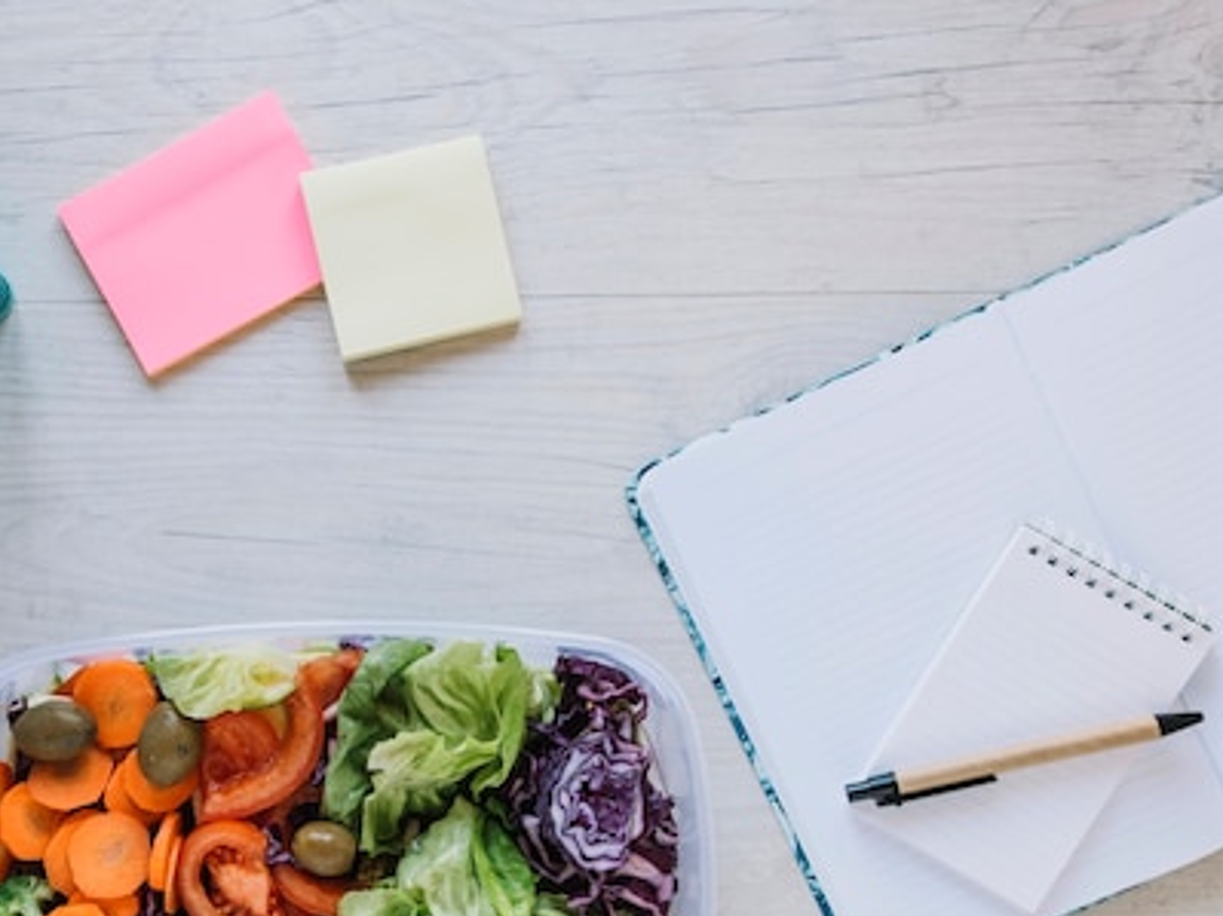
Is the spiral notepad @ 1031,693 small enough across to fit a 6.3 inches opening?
Yep
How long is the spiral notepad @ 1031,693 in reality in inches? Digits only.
5.1
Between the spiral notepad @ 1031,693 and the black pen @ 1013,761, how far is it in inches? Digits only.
1.1
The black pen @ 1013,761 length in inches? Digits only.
5.3
